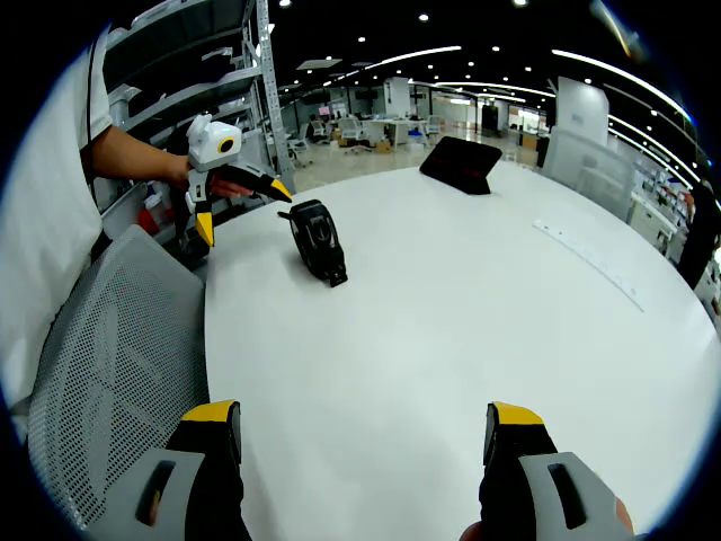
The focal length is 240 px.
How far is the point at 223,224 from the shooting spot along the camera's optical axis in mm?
503

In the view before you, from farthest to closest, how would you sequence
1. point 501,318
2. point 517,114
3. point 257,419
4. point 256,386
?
point 517,114
point 501,318
point 256,386
point 257,419

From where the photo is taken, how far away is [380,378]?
0.197 meters

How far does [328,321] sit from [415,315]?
92mm

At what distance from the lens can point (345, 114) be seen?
4.564 meters

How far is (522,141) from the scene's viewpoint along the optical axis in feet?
12.448

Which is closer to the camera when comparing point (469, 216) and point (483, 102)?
point (469, 216)

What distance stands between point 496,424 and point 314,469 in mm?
136

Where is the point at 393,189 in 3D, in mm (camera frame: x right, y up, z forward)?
(68, 222, 518)

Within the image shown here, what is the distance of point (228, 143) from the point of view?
257 mm

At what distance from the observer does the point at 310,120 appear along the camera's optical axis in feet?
14.874

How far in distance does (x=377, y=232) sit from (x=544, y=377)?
0.310 metres

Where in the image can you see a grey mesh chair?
[103, 373]

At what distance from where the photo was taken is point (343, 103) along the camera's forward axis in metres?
4.514

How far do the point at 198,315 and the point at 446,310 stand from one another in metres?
0.342

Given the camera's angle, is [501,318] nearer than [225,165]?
Yes

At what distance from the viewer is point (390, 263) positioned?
31.5 centimetres

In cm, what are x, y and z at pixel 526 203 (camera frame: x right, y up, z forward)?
(38.4, 19.5, 44.4)
